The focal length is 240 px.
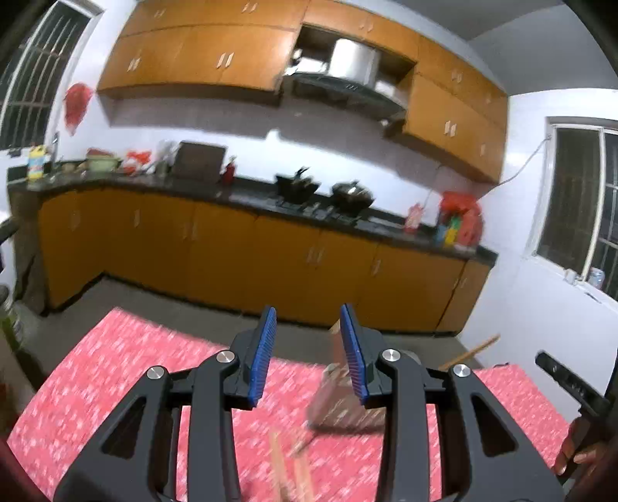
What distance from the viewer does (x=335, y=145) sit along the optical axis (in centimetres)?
178.1

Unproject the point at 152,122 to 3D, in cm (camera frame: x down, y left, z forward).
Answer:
(-112.3, 136.4, 153.2)

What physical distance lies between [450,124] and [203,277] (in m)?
2.124

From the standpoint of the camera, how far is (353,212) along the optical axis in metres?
1.641

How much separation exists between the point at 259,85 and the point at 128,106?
55.38 inches

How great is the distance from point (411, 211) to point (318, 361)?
1.446 m

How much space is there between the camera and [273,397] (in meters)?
0.349

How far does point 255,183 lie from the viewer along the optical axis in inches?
70.53

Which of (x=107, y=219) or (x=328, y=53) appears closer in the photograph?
(x=107, y=219)

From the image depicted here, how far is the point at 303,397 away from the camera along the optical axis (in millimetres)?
366

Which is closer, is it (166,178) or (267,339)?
(267,339)

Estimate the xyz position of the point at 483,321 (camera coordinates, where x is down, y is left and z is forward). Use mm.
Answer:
(612, -1528, 1597)

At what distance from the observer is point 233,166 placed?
66.56 inches

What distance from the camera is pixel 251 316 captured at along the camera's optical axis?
156.7cm

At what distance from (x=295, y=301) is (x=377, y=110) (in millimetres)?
1490

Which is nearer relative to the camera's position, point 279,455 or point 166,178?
point 279,455

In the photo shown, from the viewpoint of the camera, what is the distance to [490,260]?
165.1cm

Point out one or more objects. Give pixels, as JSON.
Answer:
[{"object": "cloth", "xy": [116, 367]}]
